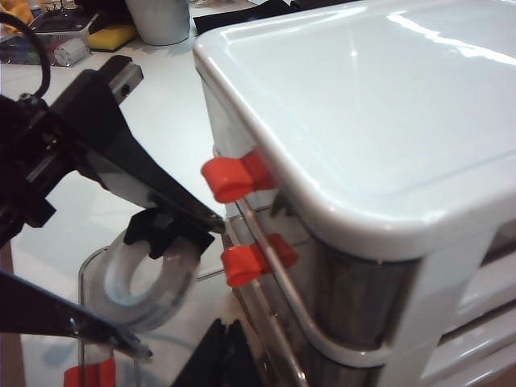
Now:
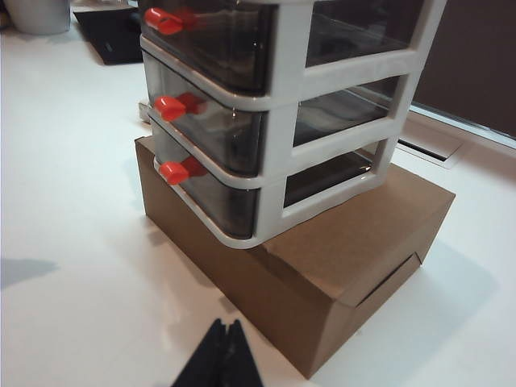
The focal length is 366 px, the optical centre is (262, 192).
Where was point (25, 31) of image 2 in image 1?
[148, 42]
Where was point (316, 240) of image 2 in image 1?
out of view
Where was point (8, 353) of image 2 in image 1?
out of view
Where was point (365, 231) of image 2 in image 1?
out of view
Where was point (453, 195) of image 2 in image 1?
out of view
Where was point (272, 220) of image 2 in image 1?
out of view
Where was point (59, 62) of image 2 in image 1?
[175, 79]
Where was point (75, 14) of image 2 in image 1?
[194, 19]
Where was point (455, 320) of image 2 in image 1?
out of view
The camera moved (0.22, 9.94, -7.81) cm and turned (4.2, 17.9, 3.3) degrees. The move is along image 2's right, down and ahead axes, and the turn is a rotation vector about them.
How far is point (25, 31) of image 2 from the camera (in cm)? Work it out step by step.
Match in image 1: (148, 42)
Lens distortion: small
Without the rotation = (148, 42) rotated by (-4.2, -17.9, -3.3) degrees = (0, 62)
Parallax in y = 62 - 31 = 31 px
Pixels from centre = 62 - 192 = -130 px
Depth = (focal length * move down - pixels from centre * move ahead) / parallax = (366 * 9.94 - (-130) * (-7.81)) / 31 = (3638.04 - 1015.3) / 31 = 2622.74 / 31 = 84.6 cm
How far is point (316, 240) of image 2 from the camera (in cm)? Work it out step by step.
Match in image 1: out of view, so can't triangulate
Depth by eye: about 25.6 cm
